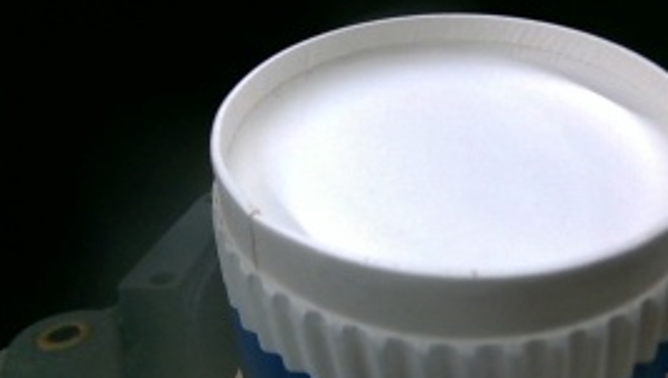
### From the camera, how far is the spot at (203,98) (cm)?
107.8

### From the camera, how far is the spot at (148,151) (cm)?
108.0

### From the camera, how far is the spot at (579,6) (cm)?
110.2

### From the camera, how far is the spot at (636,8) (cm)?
108.9

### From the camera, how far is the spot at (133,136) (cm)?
105.6

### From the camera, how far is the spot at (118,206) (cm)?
110.8

